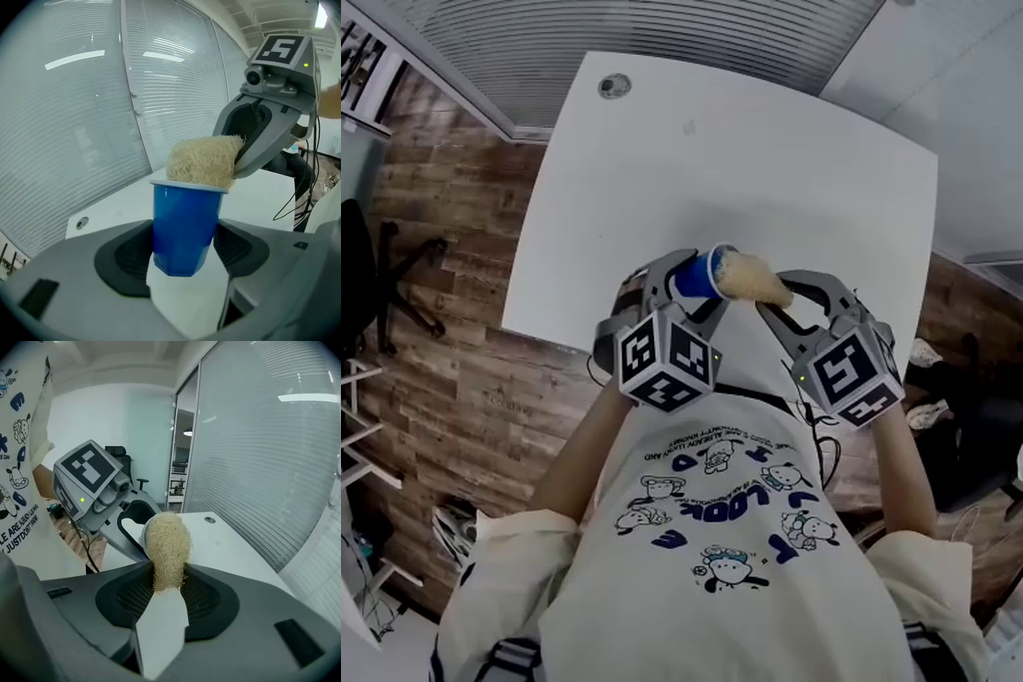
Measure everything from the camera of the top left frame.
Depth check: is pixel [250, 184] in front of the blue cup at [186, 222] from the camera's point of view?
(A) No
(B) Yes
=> A
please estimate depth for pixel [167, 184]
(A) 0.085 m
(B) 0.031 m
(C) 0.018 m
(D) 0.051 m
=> A
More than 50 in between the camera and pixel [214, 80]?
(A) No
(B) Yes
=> A
